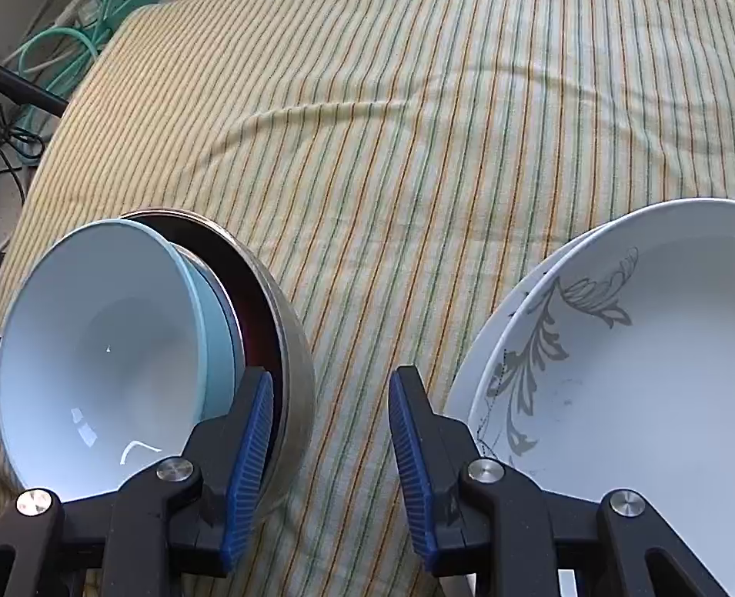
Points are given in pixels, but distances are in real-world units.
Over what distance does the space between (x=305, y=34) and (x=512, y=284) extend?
0.716 feet

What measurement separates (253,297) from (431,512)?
104 millimetres

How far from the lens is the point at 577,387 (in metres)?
0.156

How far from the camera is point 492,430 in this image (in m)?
0.145

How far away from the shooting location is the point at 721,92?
19.6cm

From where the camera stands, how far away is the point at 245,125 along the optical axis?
0.863ft

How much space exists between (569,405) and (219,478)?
123 millimetres

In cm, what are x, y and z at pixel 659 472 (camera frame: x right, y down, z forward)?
(11.2, 6.8, 14.9)

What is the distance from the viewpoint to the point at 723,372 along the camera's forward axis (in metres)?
0.146

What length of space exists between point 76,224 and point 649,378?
352 millimetres

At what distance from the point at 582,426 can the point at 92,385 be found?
0.186 m

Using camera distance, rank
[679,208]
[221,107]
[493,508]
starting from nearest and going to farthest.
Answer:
[493,508]
[679,208]
[221,107]

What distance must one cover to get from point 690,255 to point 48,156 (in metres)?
0.434

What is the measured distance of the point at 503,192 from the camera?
0.214 metres

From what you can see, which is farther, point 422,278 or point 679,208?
point 422,278

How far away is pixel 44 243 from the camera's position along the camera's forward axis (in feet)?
0.971

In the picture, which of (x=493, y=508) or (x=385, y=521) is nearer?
(x=493, y=508)

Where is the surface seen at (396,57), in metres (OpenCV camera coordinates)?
(0.019, -0.142, 0.257)

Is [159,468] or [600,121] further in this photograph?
[600,121]

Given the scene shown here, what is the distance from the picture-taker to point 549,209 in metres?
0.206

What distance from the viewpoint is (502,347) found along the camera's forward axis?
0.467 ft

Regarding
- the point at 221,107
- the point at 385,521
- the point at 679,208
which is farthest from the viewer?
the point at 221,107

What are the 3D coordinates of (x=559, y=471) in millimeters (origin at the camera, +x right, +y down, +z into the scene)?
(68, 61, 149)
